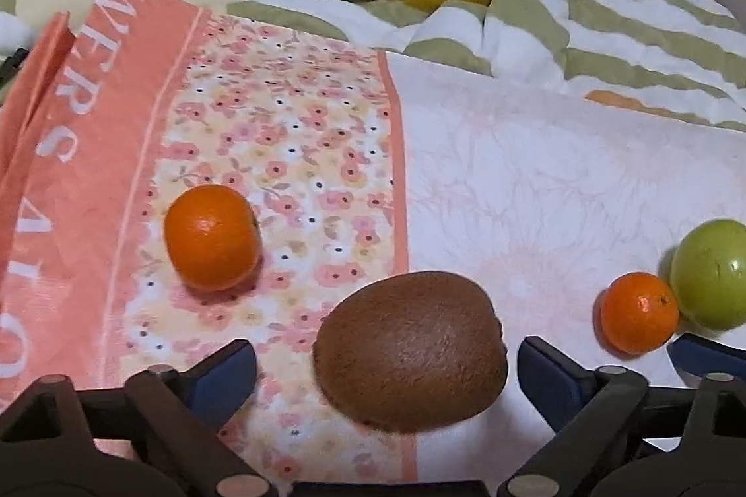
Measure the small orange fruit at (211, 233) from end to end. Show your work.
Physical size ≈ 3.6 cm
Edge pixels: (199, 186), (225, 289)
Size in the image = √((225 − 199)² + (289 − 186)²) = 106 px
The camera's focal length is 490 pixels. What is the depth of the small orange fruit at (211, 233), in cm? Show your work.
Distance = focal length × physical size / size in the image = 490 × 3.6 / 106 = 16.6 cm
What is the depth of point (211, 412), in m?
0.12
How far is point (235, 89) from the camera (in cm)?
22.1
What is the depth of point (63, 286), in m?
0.16
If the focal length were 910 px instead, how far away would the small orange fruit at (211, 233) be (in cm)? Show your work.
Distance = focal length × physical size / size in the image = 910 × 3.6 / 106 = 30.9 cm
